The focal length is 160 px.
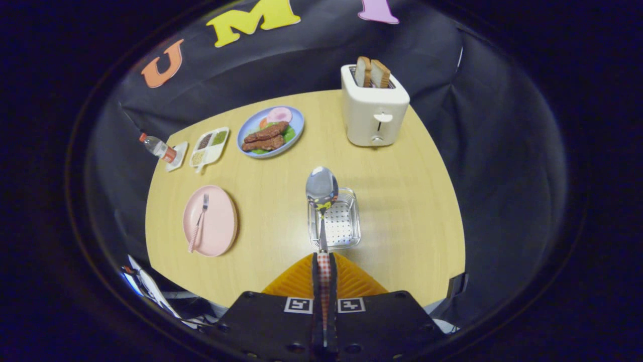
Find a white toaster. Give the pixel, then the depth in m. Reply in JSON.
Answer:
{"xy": [374, 108], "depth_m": 0.254}

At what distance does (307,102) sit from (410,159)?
39.0 cm

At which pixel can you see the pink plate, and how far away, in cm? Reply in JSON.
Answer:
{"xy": [210, 221], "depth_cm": 33.8}

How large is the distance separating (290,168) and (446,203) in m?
0.404

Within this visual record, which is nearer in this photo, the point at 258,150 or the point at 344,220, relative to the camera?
the point at 344,220

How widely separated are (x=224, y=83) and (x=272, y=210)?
0.649m

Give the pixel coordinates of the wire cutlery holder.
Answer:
[337,221]

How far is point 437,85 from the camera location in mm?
457

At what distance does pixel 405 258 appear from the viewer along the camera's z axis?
0.896 feet

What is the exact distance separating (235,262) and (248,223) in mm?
121

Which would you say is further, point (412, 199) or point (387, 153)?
point (387, 153)

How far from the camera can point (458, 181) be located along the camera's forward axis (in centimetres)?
62.4

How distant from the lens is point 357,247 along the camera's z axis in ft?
0.974

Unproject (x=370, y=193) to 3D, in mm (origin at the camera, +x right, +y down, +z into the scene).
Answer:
(97, 23, 346)

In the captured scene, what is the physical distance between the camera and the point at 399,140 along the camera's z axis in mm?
397

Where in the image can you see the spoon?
(321, 193)

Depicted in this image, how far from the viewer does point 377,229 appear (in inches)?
12.20

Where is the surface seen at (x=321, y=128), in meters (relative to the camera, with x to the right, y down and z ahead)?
(-0.012, -0.179, 0.432)

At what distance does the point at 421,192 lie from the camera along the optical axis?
1.095ft

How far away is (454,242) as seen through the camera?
0.269 m
